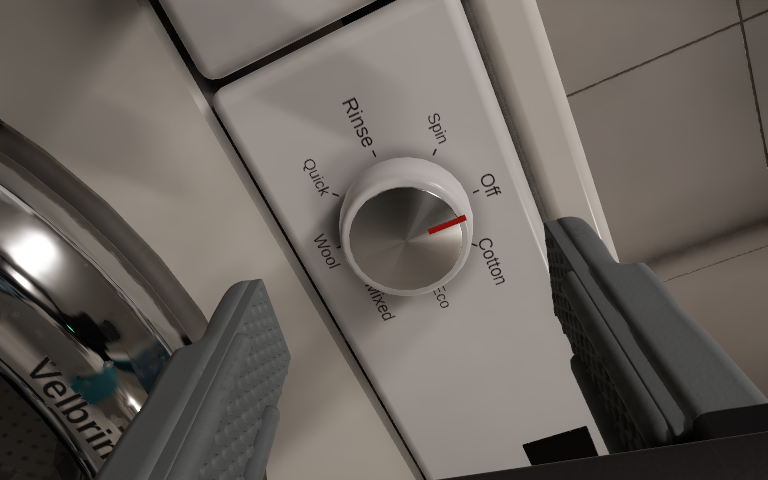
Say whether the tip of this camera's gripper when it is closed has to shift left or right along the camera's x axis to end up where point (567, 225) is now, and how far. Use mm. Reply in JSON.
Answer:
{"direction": "right", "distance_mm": 39}

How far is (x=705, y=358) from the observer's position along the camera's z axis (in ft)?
0.277

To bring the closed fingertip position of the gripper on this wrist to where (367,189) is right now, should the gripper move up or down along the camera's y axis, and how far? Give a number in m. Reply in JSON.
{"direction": "up", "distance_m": 0.033}

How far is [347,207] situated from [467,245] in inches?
1.81

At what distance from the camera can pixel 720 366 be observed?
82 mm

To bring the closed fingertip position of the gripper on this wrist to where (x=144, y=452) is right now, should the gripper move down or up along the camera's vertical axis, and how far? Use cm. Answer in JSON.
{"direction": "down", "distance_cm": 2.2}

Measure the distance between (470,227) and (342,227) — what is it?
4.7cm

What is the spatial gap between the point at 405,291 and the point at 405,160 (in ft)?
0.163

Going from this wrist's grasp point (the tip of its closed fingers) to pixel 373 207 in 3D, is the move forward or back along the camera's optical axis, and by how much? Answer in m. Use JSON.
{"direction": "forward", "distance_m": 0.042}

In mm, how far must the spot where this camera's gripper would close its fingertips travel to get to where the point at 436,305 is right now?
84

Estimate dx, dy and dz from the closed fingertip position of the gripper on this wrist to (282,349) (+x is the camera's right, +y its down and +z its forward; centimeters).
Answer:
(-3.6, 1.6, 0.3)

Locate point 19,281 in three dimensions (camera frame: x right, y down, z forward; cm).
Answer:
(-13.0, 1.5, 19.4)

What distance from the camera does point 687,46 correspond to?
0.728 metres

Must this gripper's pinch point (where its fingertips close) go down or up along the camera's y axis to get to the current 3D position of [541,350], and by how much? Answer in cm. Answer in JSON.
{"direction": "down", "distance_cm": 3.4}

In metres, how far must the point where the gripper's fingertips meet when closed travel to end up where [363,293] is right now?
0.082

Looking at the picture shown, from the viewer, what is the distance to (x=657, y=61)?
0.737 metres

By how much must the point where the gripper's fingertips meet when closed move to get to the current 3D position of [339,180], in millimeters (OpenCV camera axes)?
(-24, -38, 60)

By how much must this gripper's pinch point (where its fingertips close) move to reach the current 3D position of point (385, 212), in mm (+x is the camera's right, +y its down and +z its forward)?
(-6, -25, 42)

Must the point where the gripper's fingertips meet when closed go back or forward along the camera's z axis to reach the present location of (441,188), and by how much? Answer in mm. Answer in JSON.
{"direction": "forward", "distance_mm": 39}

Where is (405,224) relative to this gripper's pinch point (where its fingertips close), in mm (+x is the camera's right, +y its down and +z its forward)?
(1, -21, 44)
